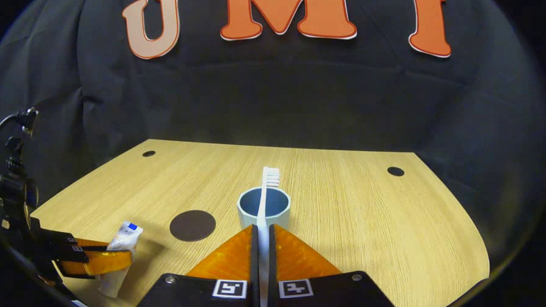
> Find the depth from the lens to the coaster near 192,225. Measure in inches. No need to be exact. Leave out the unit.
13
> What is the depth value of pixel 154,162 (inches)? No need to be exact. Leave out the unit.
23
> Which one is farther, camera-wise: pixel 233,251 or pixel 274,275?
pixel 233,251
